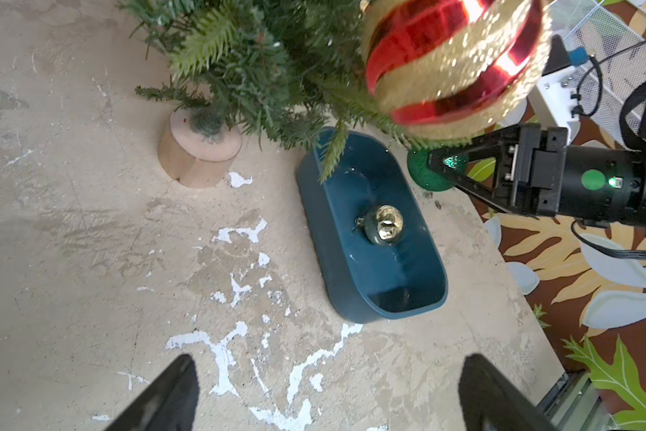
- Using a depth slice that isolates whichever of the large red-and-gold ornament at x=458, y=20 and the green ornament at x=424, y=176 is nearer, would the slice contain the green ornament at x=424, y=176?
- No.
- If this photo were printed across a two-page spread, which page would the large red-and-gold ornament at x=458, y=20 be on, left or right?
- Right.
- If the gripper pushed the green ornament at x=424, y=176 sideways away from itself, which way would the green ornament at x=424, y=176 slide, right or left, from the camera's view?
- Right.
